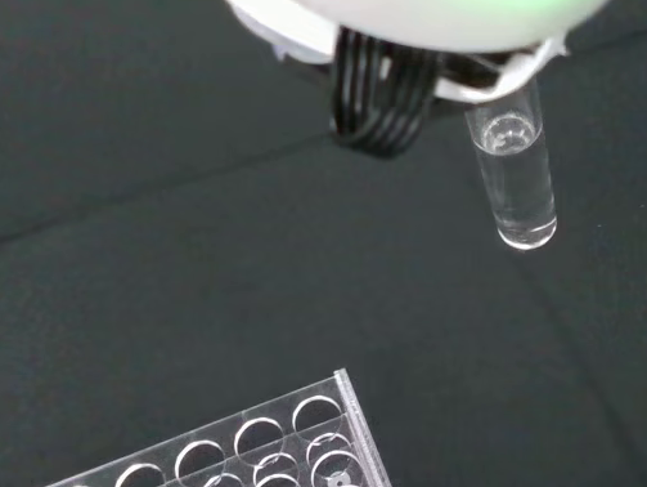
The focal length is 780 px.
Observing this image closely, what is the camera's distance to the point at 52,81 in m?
0.577

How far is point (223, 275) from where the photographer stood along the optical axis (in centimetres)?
44.9

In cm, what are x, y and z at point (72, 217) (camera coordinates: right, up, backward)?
(-15.5, 1.6, -49.3)

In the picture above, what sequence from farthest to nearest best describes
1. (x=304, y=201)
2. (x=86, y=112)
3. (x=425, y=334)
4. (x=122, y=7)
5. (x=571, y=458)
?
(x=122, y=7) > (x=86, y=112) > (x=304, y=201) > (x=425, y=334) > (x=571, y=458)

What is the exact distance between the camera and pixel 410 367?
0.396 m

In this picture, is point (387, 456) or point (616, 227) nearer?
point (387, 456)

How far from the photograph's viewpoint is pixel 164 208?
1.598ft

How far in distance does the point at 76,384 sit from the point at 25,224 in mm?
127

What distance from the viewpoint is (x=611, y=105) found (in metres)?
0.490

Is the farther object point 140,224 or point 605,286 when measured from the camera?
point 140,224

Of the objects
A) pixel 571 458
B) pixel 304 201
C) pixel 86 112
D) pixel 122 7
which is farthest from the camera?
pixel 122 7

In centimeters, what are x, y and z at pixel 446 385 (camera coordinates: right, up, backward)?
(6.1, -7.1, -38.7)

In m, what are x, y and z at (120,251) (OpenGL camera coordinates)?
(-0.120, -0.005, -0.470)

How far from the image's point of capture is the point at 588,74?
509 mm

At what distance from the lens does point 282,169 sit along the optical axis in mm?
494

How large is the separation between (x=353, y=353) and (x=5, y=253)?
0.739 feet

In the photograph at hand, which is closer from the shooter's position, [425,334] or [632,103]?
[425,334]

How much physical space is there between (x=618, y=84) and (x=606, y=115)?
29 millimetres

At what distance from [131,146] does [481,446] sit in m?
0.301

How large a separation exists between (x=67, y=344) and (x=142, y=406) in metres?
0.062

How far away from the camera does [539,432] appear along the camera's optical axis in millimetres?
366

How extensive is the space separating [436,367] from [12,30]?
0.440 metres

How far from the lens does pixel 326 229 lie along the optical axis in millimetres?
459
